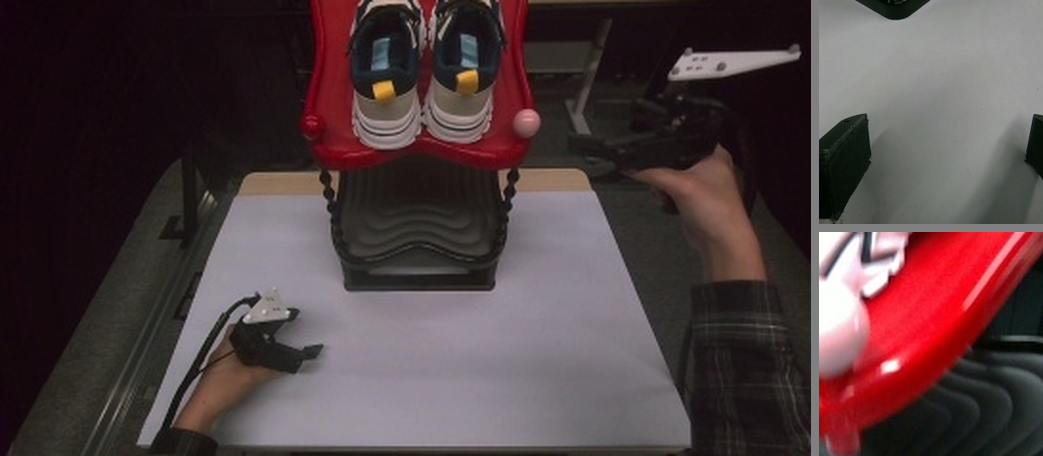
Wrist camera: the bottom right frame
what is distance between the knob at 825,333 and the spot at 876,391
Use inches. Close to 1.3 inches.
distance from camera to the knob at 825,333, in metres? Somewhere near 0.130 metres.
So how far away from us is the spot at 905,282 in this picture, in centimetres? 19.1 centimetres, roughly.
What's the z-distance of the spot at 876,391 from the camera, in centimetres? 15.2 centimetres, roughly.
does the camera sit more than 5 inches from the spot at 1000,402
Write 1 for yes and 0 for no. 1
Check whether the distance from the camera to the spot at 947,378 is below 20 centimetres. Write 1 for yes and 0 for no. 0
